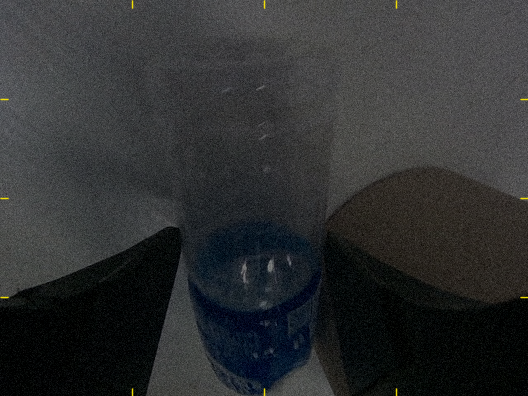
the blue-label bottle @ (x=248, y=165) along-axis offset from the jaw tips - 39 mm
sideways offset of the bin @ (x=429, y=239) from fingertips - right 86 mm
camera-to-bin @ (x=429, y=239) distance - 155 mm
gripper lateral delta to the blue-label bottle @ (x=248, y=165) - left 2 mm
